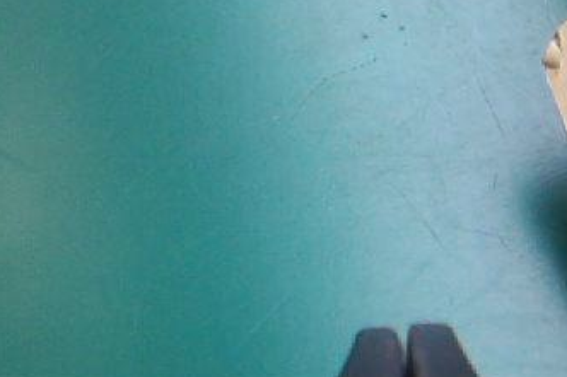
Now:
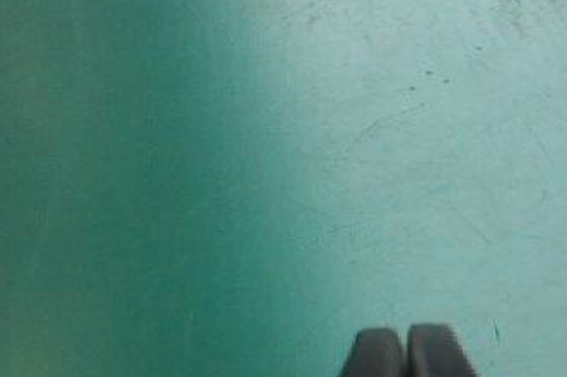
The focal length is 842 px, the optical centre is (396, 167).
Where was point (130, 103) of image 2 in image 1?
[58, 38]
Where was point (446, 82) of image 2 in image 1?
[401, 30]
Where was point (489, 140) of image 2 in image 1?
[442, 109]
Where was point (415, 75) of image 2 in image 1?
[368, 19]
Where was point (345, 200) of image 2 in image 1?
[292, 178]
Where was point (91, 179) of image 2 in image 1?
[23, 139]
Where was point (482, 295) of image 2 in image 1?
[425, 298]
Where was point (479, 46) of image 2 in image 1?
out of view
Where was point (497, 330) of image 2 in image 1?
hidden
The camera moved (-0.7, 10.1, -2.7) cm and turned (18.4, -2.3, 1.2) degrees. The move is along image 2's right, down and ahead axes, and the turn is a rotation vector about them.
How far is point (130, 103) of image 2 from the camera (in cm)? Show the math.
Match in image 1: (58, 38)
Lens distortion: small
With the camera's turn undone = (58, 38) rotated by (-18.4, 2.3, -1.2) degrees = (96, 317)
Parallax in y = 317 − 103 = 214 px
Pixels from centre = 317 − 167 = 150 px
Depth = (focal length × move down − pixels from centre × move ahead) / parallax = (842 × 10.1 − 150 × (-2.7)) / 214 = (8504.2 − (-405)) / 214 = 8909.2 / 214 = 41.6 cm
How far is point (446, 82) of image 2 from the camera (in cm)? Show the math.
Match in image 1: (401, 30)
Lens distortion: small
With the camera's turn undone = (401, 30) rotated by (-18.4, 2.3, -1.2) degrees = (435, 302)
Parallax in y = 302 − 82 = 220 px
Pixels from centre = 302 − 167 = 135 px
Depth = (focal length × move down − pixels from centre × move ahead) / parallax = (842 × 10.1 − 135 × (-2.7)) / 220 = (8504.2 − (-364.5)) / 220 = 8868.7 / 220 = 40.3 cm
